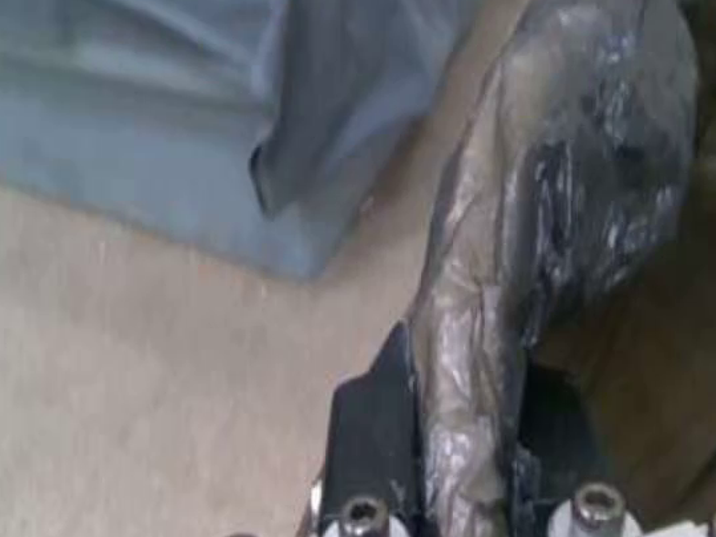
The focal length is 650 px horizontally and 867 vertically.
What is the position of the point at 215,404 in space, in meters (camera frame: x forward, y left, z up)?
(0.454, 0.098, -0.072)

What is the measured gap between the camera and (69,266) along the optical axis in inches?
19.06

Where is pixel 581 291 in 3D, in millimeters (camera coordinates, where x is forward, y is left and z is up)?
(129, -45, -4)

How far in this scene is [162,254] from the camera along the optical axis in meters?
0.518

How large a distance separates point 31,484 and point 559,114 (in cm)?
38.3

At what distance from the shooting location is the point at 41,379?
0.436 meters

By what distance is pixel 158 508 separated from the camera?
401mm

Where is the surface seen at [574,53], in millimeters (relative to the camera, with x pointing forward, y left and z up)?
(131, -43, 32)

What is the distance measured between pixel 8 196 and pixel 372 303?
0.939ft

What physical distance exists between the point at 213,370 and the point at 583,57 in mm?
382

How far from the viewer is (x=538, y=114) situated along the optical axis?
12.4 centimetres

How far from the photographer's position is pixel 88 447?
41.6 centimetres

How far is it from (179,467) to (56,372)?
9.8 cm

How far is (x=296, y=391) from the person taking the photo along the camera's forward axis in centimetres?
46.8

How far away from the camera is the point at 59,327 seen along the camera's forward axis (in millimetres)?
458

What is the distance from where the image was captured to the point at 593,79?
0.424 feet
